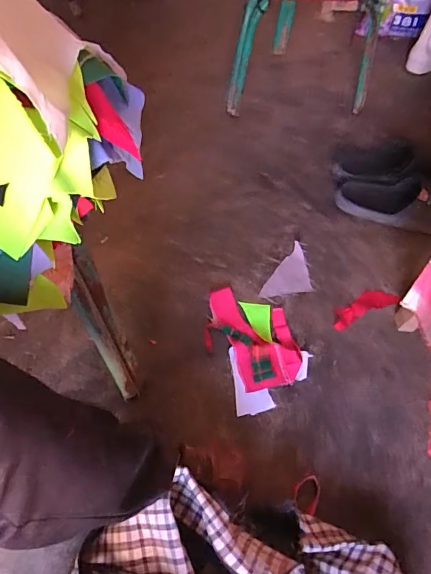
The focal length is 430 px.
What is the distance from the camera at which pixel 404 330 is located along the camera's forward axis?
0.780 meters

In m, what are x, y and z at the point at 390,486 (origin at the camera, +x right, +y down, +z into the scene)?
(0.257, 0.294, 0.621)

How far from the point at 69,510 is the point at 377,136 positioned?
3.618 feet

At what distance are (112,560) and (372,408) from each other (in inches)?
17.24

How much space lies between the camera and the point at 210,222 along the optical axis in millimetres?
911

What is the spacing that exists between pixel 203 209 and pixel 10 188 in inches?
25.69

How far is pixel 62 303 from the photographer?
400mm

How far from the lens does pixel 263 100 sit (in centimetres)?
113.9

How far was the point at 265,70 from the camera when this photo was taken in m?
1.192

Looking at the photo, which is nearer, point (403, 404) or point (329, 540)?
point (329, 540)

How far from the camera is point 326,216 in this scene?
93.4 cm

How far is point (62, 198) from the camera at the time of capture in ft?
1.084

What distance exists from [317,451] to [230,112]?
0.848m

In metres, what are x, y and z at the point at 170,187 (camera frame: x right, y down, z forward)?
(-0.104, -0.225, 0.984)

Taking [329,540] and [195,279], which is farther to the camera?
[195,279]

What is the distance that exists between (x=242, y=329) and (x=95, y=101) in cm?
47.4

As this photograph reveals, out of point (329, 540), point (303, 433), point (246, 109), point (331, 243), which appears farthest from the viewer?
point (246, 109)

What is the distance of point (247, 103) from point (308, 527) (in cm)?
99.1

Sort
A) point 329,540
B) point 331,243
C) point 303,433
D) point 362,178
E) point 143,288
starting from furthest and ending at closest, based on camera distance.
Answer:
1. point 362,178
2. point 331,243
3. point 143,288
4. point 303,433
5. point 329,540

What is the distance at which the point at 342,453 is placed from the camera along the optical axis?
0.646m

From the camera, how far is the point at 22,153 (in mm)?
293

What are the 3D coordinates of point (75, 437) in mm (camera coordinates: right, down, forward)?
(-102, 111, 303)

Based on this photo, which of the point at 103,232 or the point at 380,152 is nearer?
the point at 103,232
